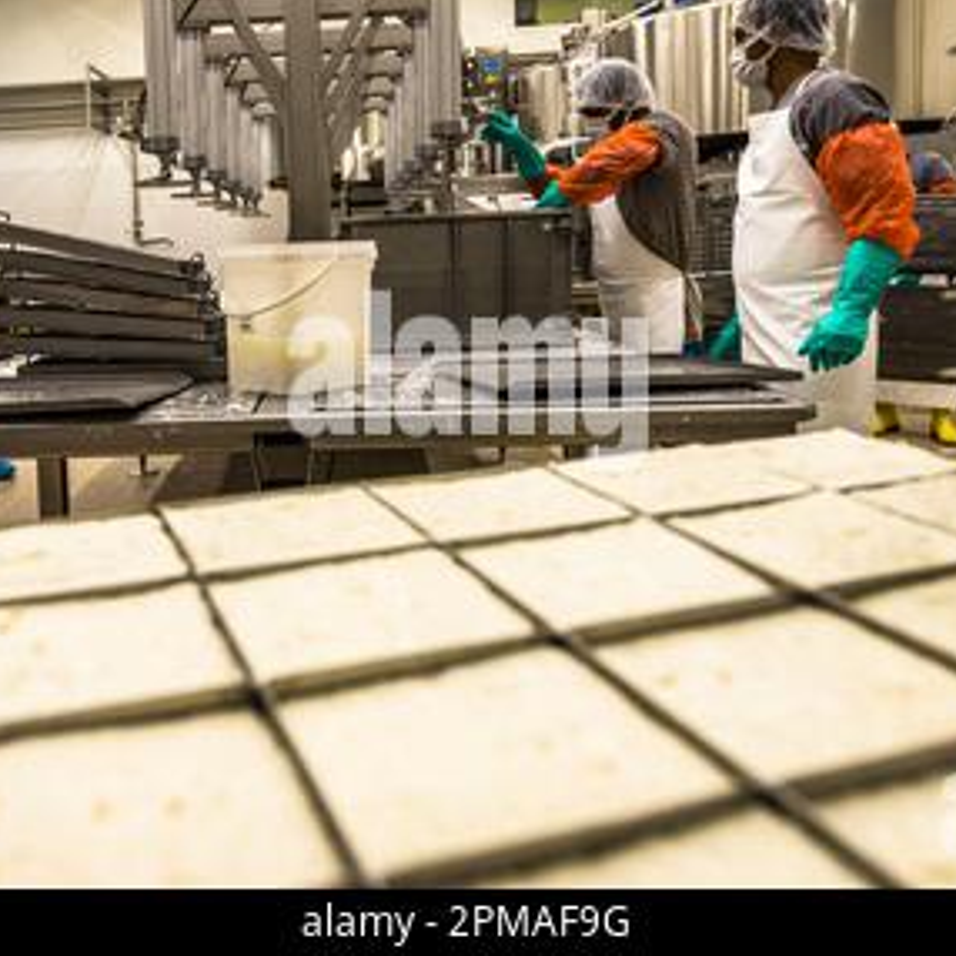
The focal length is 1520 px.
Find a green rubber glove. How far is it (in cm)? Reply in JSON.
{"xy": [850, 305], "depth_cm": 364.4}
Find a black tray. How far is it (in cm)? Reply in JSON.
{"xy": [15, 399], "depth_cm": 337.9}
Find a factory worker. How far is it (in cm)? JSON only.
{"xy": [813, 208], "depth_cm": 389.2}
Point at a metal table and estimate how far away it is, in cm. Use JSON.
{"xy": [312, 426], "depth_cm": 322.0}
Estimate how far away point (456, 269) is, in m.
4.784
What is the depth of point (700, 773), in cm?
161.6
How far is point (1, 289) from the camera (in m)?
3.679
